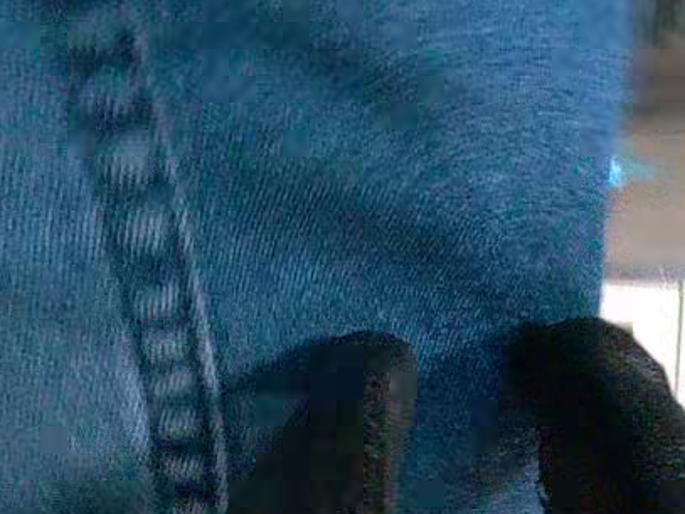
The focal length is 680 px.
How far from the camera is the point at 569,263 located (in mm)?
103

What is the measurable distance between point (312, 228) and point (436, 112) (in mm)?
24

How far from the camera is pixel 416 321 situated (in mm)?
104

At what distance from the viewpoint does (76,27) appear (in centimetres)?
9.2

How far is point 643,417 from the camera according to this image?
0.067m

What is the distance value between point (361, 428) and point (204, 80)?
2.03 inches

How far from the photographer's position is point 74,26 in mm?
92

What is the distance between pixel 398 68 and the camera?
3.60 inches

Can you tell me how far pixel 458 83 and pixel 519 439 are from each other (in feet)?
0.182

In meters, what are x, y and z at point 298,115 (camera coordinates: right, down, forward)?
(-0.006, -0.019, 0.094)

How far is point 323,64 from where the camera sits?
92 mm

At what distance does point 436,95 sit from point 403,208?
0.016 metres

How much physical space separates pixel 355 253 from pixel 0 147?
0.159ft

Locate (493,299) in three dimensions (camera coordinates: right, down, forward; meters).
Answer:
(0.023, 0.007, 0.102)

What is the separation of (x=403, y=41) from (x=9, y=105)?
2.02 inches

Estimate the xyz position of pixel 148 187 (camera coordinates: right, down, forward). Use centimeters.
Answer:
(-2.6, -0.9, 9.7)

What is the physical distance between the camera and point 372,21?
0.293 feet

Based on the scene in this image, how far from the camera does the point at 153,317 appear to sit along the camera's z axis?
103 mm
